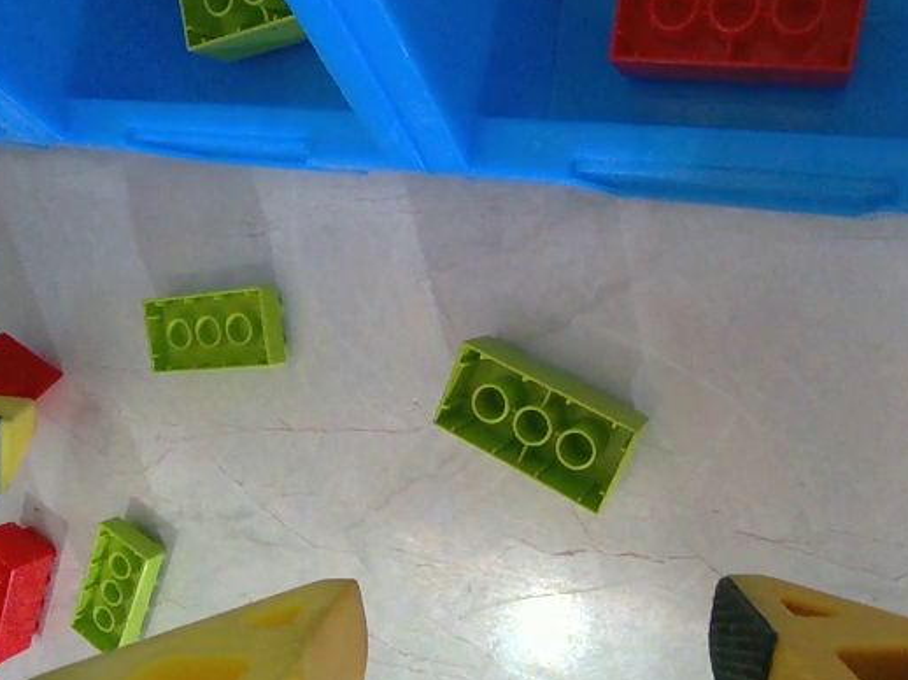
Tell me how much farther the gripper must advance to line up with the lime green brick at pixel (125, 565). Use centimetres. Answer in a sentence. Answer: The axial distance from the jaws to the lime green brick at pixel (125, 565) is 17.7 cm.
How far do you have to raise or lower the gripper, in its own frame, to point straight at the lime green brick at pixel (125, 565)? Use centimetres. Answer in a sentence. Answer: For the arm to point straight at the lime green brick at pixel (125, 565), its up/down shift in the gripper frame is 15.8 cm down.
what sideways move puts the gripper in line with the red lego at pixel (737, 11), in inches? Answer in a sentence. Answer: To line the gripper up with the red lego at pixel (737, 11), it needs to move 2.1 in to the right.
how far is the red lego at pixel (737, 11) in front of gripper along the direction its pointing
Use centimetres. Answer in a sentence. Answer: Ignoring sideways offset, the red lego at pixel (737, 11) is ahead of the fingertips along the gripper's pointing direction by 13.8 cm.
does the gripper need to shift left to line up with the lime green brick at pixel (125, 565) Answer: yes
